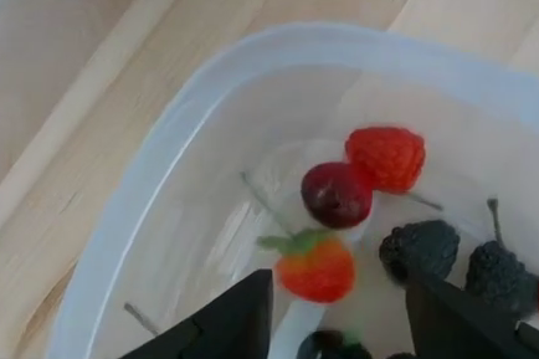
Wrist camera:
For the fingertips to be even with the tupperware seen at (129,229), the arm must advance 4.1 cm.
Measured against the claw, the tupperware seen at (129,229) lies left.
